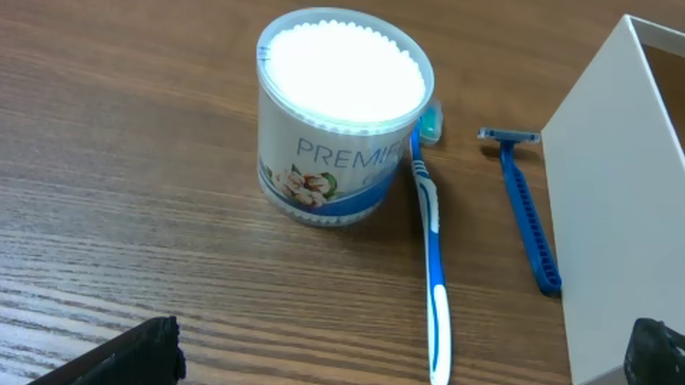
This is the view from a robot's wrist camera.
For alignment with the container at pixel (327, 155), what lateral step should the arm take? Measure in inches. 1.3 inches left, more or less.
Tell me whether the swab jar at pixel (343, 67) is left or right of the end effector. I'm going with left.
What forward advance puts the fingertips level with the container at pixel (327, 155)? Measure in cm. 11.4 centimeters forward.
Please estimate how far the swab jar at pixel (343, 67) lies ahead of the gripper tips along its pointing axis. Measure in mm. Something like 139 millimeters.
